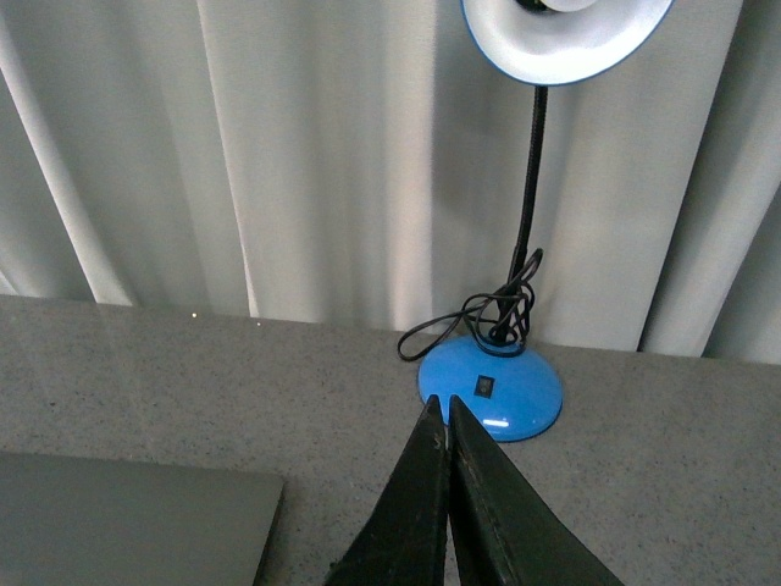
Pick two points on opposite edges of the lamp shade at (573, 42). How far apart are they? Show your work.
Physical size ≈ 9.0 cm
Edge pixels: (476, 42), (642, 42)
Size in pixels = 642 - 476 = 166 px
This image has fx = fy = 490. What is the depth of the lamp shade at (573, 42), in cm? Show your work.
Depth = focal length · physical size / size in pixels = 490 · 9.0 / 166 = 26.6 cm
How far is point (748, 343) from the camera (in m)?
0.527
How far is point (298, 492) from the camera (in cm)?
37.5
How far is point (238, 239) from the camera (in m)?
0.505
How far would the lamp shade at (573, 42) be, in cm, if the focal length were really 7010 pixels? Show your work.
Depth = focal length · physical size / size in pixels = 7010 · 9.0 / 166 = 380.1 cm
